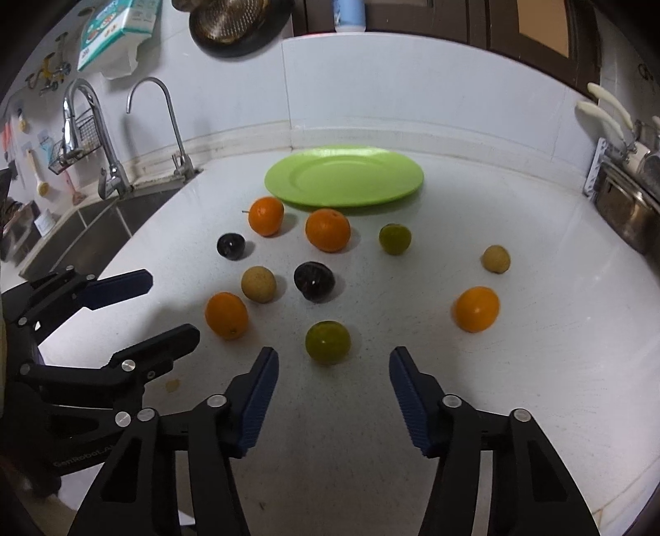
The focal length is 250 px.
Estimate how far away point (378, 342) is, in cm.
16.6
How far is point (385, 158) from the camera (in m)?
0.361
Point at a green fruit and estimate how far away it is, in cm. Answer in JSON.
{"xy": [327, 342], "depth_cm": 14.3}
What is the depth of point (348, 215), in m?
0.273
